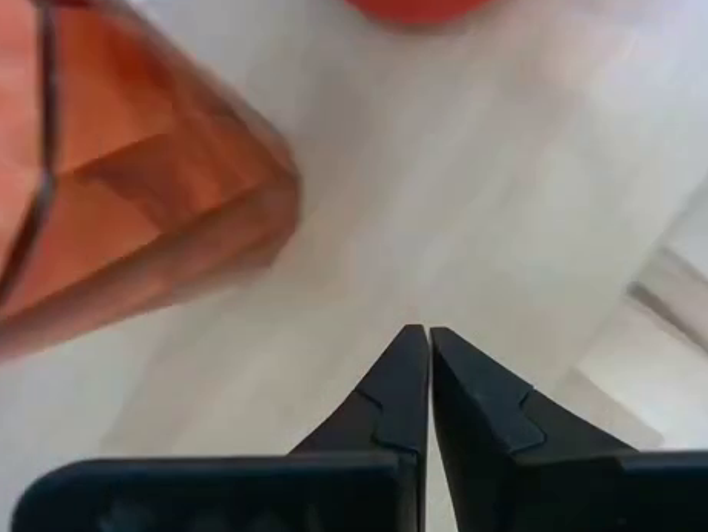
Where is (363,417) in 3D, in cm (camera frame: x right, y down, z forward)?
(0.1, 2.0, 6.6)

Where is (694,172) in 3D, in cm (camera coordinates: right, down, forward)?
(10.3, -2.8, 14.3)

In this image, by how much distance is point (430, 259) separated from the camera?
0.169m

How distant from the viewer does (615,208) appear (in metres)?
0.150

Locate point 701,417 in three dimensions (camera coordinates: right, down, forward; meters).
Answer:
(0.131, 0.057, 0.180)

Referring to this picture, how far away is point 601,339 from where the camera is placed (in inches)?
7.47

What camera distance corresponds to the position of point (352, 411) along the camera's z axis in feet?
0.224

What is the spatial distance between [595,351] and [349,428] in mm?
159

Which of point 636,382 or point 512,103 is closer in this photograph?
point 512,103

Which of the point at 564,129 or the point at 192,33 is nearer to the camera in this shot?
the point at 564,129

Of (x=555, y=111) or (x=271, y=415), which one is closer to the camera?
(x=555, y=111)

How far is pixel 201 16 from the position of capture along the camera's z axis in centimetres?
19.0

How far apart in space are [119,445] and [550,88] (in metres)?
0.209

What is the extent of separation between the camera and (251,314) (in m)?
0.189

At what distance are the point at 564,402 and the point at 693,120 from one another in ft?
0.369

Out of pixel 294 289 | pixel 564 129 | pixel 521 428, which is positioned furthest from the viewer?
pixel 294 289

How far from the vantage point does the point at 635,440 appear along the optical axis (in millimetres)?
187

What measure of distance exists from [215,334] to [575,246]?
0.132 m

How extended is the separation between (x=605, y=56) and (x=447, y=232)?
7.4 cm

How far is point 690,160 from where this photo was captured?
0.143 metres

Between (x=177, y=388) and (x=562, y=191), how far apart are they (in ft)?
0.517

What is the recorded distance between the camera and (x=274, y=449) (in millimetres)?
187

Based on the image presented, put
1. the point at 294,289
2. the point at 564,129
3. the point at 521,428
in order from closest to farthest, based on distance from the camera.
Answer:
the point at 521,428 < the point at 564,129 < the point at 294,289
